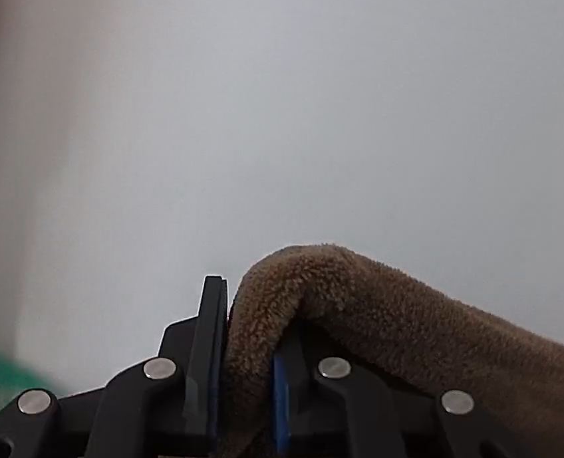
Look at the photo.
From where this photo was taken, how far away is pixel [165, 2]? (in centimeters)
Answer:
Around 69.9 cm.
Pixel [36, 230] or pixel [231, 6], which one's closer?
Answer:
Pixel [231, 6].
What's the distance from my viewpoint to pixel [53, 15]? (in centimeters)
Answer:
Around 70.8 cm.
